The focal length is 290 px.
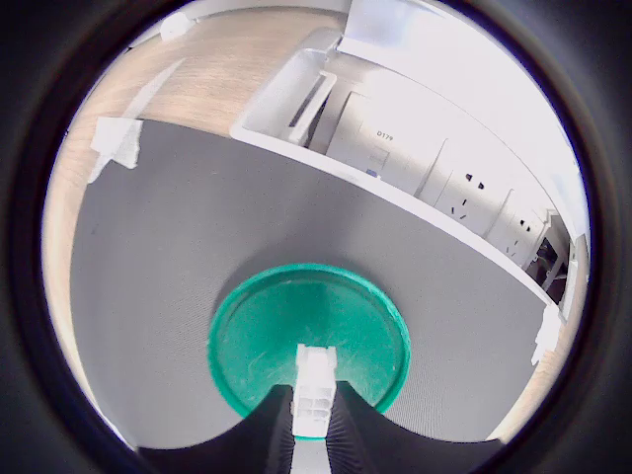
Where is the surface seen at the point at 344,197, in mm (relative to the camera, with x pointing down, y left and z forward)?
(-18, -10, 110)

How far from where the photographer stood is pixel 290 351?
0.337 ft

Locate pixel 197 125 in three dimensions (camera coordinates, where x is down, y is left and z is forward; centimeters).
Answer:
(-5.9, 6.0, 11.2)

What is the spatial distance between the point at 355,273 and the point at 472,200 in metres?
0.155

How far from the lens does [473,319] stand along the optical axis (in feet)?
0.355

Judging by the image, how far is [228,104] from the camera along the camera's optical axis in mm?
114

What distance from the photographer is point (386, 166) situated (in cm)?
20.8

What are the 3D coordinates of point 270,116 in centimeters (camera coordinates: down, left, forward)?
(-6.3, 2.4, 12.2)

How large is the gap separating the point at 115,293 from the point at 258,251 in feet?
0.297

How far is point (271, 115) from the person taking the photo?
0.400 ft

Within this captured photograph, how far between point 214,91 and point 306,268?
10.5cm

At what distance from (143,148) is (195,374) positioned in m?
0.120

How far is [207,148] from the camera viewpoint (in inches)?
4.33

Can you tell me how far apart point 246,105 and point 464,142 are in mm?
148

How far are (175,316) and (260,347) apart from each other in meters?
0.041

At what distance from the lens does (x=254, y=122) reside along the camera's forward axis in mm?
117

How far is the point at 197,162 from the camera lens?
0.109 meters

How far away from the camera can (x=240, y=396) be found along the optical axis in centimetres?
10.0
